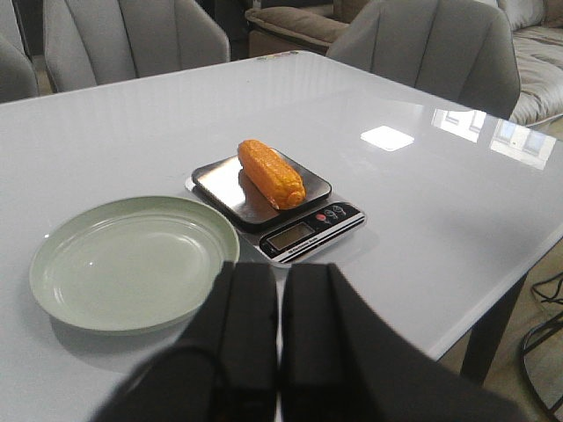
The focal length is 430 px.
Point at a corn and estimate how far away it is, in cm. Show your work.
Pixel: (276, 179)
Opposite edges: (256, 185), (284, 161)
Size in pixels = √((284 − 256)² + (185 − 161)²) = 37 px
Real size ≈ 4.5 cm
Depth = focal length × real size / size in pixels = 430 × 4.5 / 37 = 52.3 cm
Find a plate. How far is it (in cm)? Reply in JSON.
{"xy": [134, 264], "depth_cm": 45.2}
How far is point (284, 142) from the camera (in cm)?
72.2
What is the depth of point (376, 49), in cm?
116.2
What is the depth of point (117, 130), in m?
0.726
